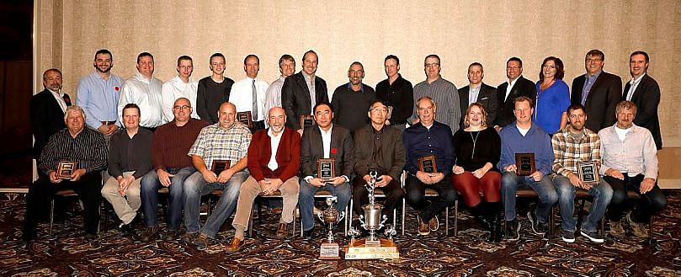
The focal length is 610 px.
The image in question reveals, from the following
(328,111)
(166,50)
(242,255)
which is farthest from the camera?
(166,50)

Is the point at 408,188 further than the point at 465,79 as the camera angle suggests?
No

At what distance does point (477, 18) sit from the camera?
838cm

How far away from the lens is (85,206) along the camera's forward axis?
5523 millimetres

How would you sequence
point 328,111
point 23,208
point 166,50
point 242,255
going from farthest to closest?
point 166,50 → point 23,208 → point 328,111 → point 242,255

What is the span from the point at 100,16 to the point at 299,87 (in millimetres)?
3509

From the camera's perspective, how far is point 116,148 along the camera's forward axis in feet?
19.1

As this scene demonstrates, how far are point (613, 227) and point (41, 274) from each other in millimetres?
4871

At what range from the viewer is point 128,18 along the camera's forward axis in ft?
27.0

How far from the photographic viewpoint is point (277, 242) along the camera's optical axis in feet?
17.4

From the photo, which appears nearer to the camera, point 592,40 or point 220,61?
point 220,61

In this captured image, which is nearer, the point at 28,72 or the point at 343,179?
the point at 343,179

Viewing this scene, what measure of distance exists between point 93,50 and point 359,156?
4554 millimetres

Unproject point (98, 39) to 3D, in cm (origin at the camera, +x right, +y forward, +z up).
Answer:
(-331, 827, 136)

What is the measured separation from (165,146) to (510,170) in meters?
3.27

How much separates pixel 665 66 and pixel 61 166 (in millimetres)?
7821

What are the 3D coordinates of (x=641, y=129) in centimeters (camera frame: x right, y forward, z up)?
(283, 568, 9)

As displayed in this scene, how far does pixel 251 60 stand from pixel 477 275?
358 centimetres

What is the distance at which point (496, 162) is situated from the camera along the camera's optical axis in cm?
574

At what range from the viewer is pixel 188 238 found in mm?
5293

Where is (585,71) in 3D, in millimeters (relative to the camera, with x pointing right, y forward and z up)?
(3405, 8422, 936)

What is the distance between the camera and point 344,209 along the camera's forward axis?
557 centimetres

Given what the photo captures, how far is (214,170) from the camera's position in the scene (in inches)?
221
